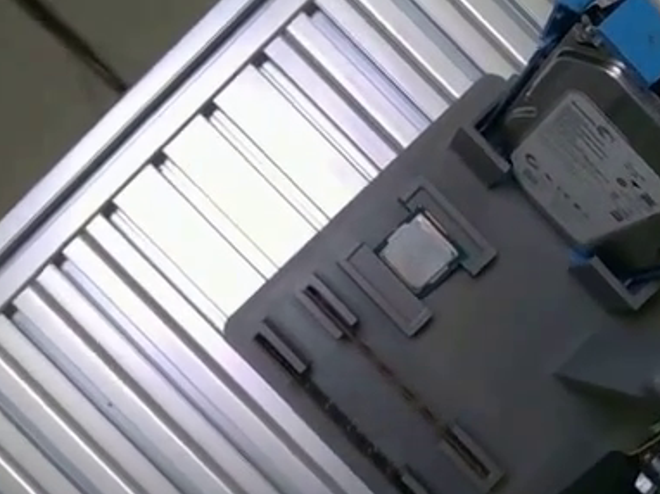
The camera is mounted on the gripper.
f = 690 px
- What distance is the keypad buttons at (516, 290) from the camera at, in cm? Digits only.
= No keypad buttons visible.
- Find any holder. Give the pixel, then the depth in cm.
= (520, 344), 37.1 cm
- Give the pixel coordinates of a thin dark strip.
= (406, 396)
